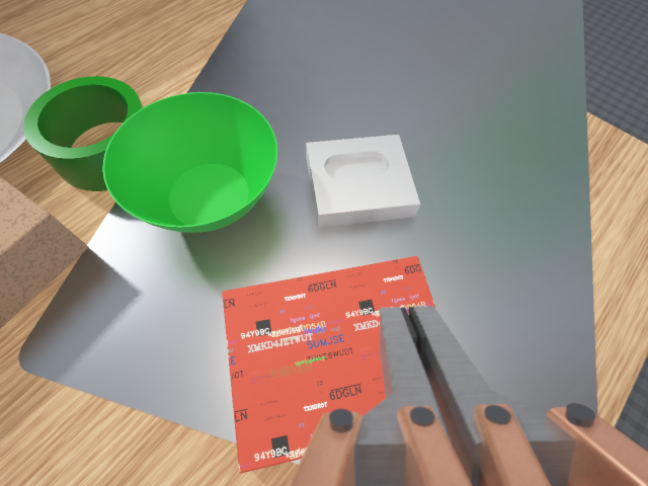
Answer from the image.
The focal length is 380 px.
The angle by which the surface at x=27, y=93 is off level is 30 deg.
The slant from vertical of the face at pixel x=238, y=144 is 31 deg.
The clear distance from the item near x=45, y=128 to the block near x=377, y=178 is 14.9 cm.
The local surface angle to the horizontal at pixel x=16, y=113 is 1 deg.
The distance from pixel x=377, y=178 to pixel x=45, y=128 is 30.5 cm.
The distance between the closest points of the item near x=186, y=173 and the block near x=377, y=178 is 4.2 cm.
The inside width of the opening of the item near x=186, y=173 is 13.3 cm.
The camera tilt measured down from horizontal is 63 deg.
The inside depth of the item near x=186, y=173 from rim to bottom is 5.9 cm.
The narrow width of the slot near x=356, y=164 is 2.9 cm.
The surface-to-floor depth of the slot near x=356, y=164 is 0.9 cm.
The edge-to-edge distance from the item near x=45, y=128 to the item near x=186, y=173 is 0.9 cm.
